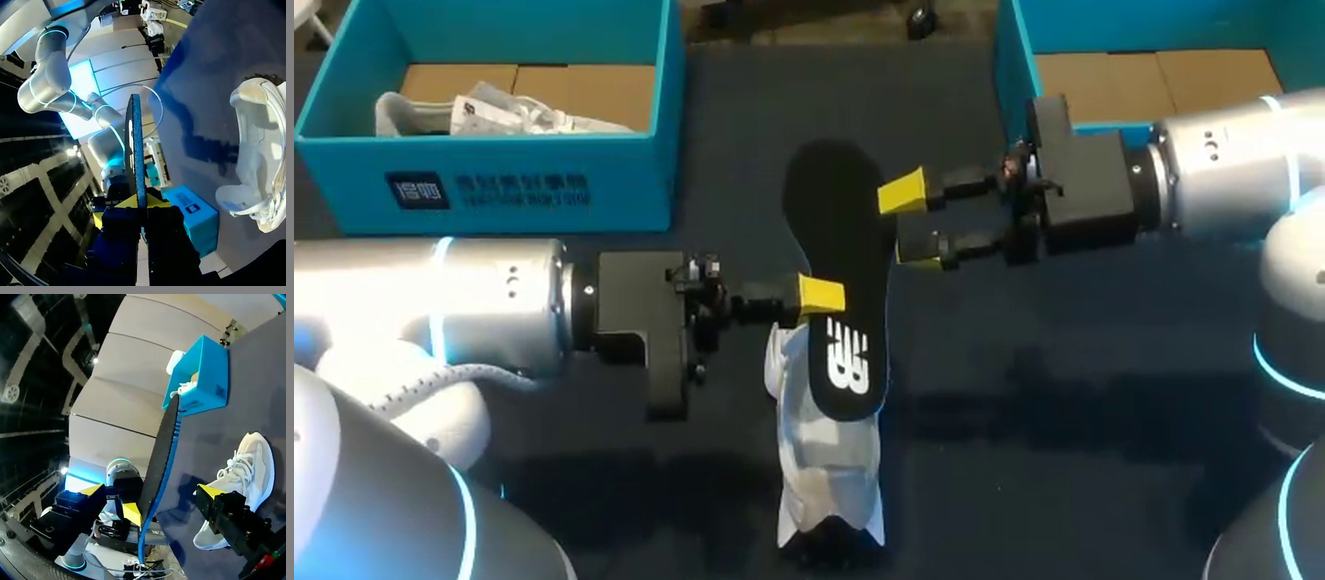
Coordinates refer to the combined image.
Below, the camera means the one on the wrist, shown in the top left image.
Depth estimate for point column 71, row 70, please. [m] Answer in JSON.

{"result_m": 1.14}

Depth estimate for point column 160, row 114, please. [m] Answer in JSON.

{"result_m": 0.77}

Depth estimate for point column 204, row 240, please. [m] Answer in JSON.

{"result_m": 0.37}

Depth estimate for point column 79, row 93, please. [m] Answer in JSON.

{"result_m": 1.39}

Depth estimate for point column 102, row 59, please. [m] Answer in JSON.

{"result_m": 1.88}

Depth estimate for point column 122, row 76, please. [m] Answer in JSON.

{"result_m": 2.02}

Point column 54, row 156 is how far from the camera? [m] Answer in JSON.

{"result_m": 3.83}

How far apart, point to point, are point column 71, row 70 and point column 79, row 93? [m] Answer in JSON.

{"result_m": 0.34}

